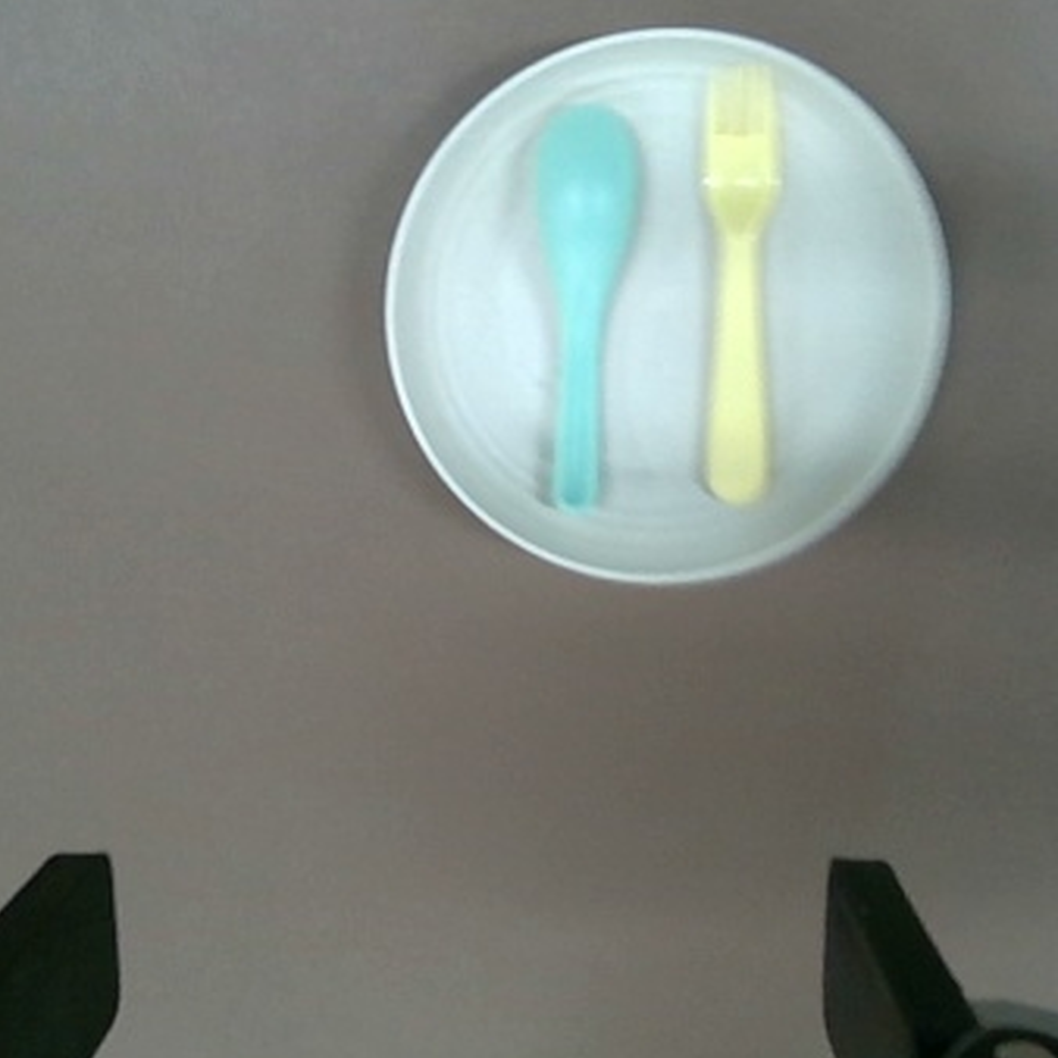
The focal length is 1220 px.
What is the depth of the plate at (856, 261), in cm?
44.0
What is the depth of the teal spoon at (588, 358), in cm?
44.1
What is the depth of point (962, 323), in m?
0.450
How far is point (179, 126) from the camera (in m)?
0.428
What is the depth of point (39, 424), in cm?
45.7
